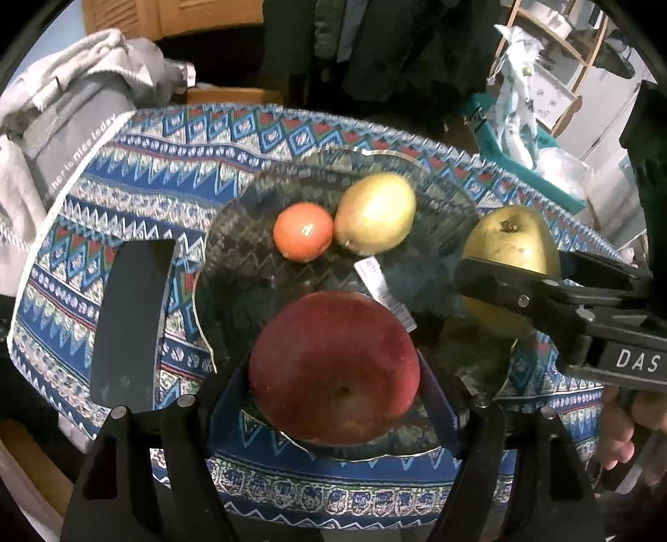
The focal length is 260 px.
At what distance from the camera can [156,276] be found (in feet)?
0.60

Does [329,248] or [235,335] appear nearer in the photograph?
[235,335]

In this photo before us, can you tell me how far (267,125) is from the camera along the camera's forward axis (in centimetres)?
25.1

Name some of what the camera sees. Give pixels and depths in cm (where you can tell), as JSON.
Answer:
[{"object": "blue patterned cloth", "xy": [146, 179], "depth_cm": 21.5}, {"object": "dark glass plate", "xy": [250, 258]}, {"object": "white label", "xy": [383, 292], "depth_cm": 21.1}, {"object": "yellow-green pear", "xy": [374, 213], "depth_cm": 17.6}, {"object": "red apple", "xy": [333, 366], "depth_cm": 8.3}, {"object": "teal bin", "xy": [519, 169], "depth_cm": 36.1}]

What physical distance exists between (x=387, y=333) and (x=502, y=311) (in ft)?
0.20

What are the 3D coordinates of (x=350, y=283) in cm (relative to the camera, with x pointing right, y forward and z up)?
(1.5, 21.1, -0.2)

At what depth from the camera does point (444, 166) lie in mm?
269

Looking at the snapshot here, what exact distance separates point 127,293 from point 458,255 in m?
0.30

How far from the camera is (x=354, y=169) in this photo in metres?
0.21

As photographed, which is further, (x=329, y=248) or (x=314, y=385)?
(x=329, y=248)

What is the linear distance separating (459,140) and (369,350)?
58.4 cm

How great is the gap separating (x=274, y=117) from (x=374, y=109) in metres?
0.50

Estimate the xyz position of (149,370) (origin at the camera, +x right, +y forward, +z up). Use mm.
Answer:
(-139, 150, -68)

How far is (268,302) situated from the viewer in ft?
0.65

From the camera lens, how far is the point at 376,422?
0.08 m

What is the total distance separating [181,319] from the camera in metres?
0.18

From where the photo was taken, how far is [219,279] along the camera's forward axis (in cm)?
18.3

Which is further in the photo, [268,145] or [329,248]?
[268,145]
